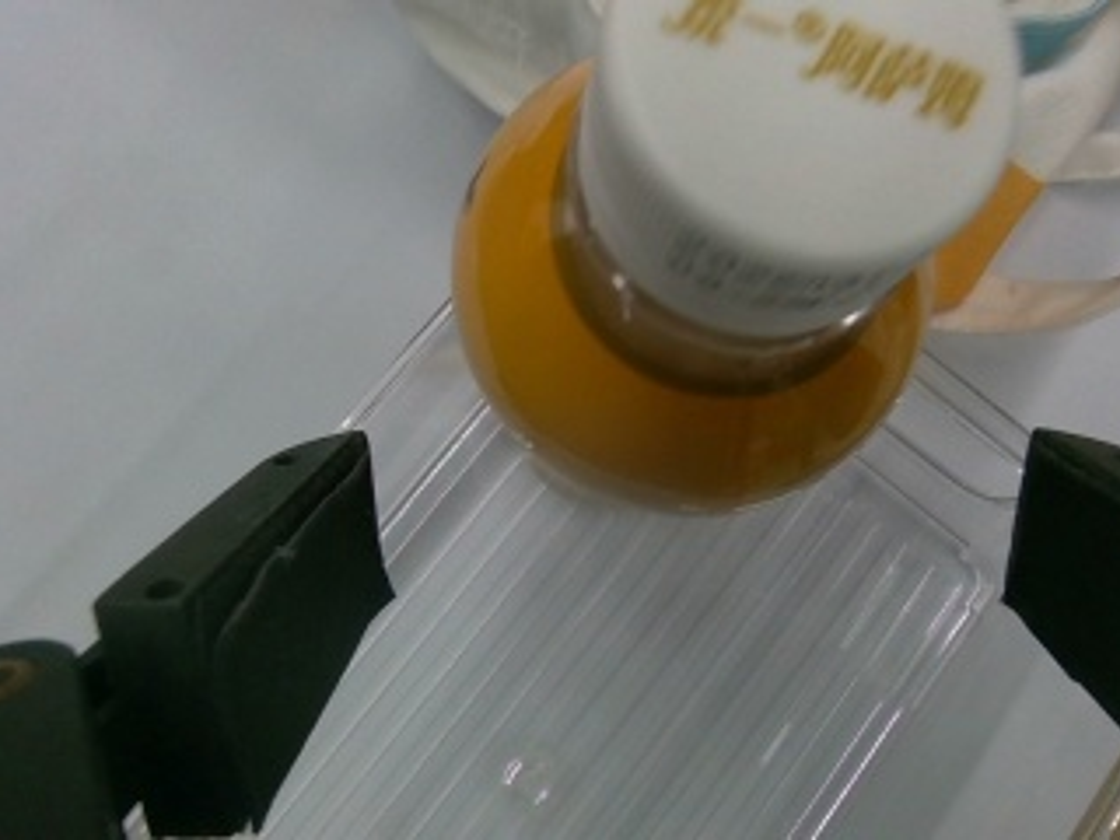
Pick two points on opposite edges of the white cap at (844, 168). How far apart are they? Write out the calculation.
Real size ≈ 2.9 cm
Opposite edges: (579, 168), (1002, 168)
Size in pixels = 1002 − 579 = 423 px
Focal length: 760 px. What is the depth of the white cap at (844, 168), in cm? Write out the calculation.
Depth = focal length × real size / size in pixels = 760 × 2.9 / 423 = 5.2 cm
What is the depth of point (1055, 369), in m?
0.23
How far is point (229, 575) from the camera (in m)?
0.07
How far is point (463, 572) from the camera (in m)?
0.21
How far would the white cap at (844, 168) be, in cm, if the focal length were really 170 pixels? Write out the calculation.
Depth = focal length × real size / size in pixels = 170 × 2.9 / 423 = 1.2 cm
